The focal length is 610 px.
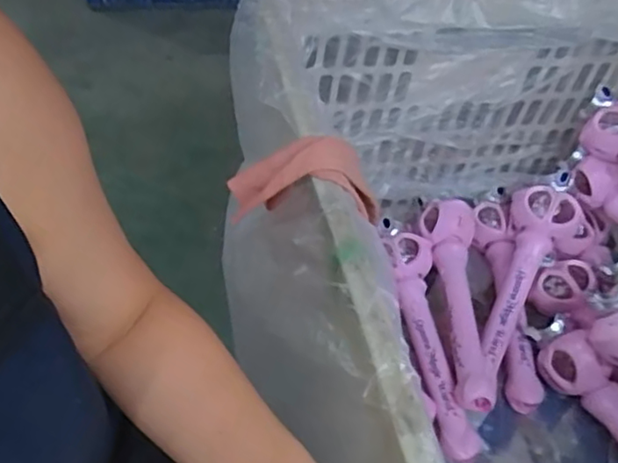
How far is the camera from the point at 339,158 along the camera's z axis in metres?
0.550

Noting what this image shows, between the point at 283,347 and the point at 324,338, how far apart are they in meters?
0.050

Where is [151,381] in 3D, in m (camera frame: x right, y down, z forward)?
(-0.097, 0.093, 0.372)

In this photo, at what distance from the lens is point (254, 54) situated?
25.80 inches

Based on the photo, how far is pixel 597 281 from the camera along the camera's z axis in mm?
931

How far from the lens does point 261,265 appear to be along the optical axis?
0.573m

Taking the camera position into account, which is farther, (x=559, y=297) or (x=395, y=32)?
(x=559, y=297)

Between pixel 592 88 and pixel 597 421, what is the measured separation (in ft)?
1.578

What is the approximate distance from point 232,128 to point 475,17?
94.2 cm

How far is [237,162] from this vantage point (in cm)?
151.3

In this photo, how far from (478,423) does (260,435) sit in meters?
0.563

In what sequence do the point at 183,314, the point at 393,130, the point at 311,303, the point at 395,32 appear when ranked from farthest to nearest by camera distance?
the point at 393,130 > the point at 395,32 > the point at 311,303 > the point at 183,314

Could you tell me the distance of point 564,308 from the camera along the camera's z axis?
908mm

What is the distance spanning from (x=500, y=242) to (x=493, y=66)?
0.282 meters

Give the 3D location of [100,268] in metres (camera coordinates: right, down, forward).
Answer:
(-0.121, 0.022, 0.349)

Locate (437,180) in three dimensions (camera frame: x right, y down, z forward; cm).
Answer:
(21.2, -8.5, 102.9)

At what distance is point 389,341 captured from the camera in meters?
0.434

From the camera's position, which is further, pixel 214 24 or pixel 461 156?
pixel 214 24

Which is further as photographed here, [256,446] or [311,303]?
[311,303]

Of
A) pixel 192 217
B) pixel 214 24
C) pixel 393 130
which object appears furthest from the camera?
pixel 214 24

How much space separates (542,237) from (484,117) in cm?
19.5

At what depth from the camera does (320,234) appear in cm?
50.8

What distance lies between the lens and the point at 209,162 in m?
1.511
